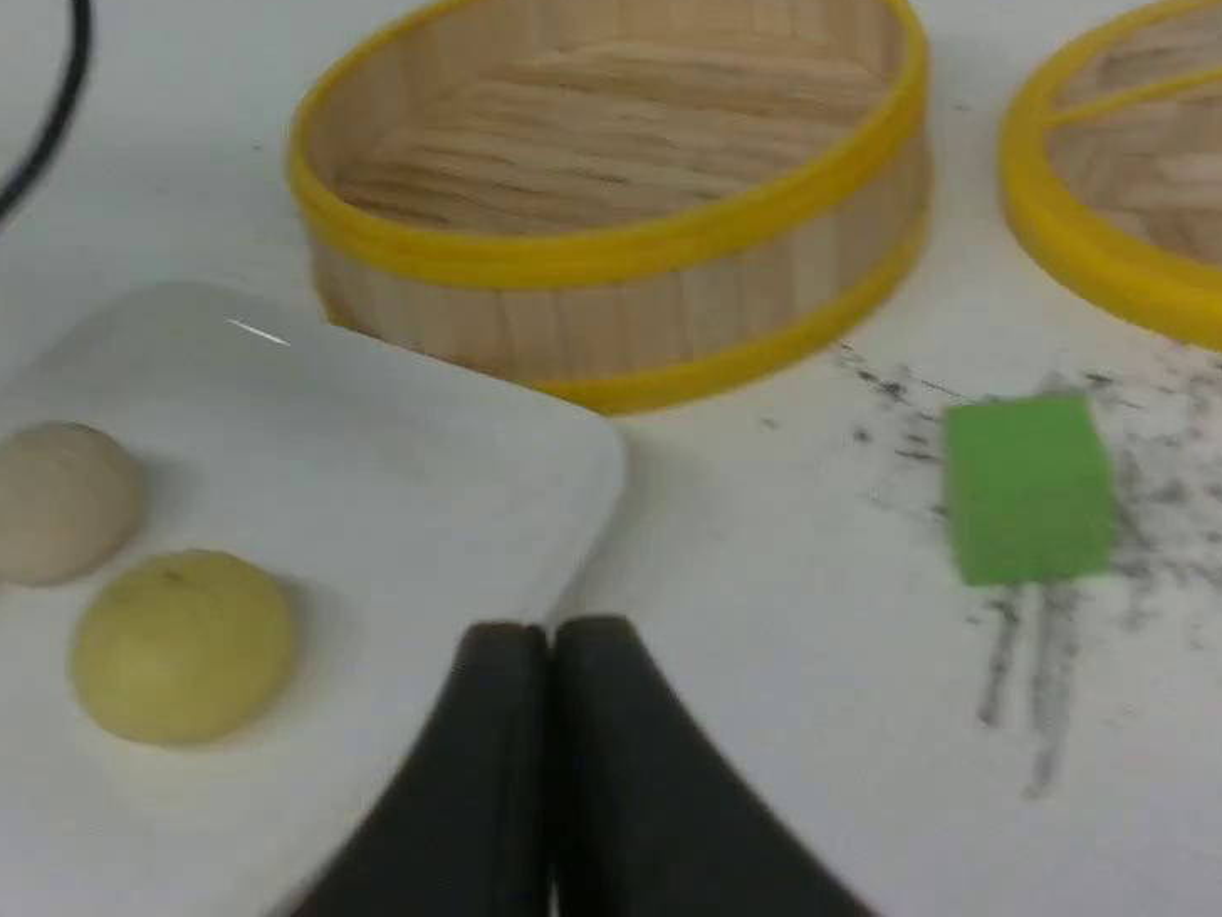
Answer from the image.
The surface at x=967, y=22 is 0 in above the table.
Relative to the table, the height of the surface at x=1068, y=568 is 0 in.
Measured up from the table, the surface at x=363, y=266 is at 2 in.
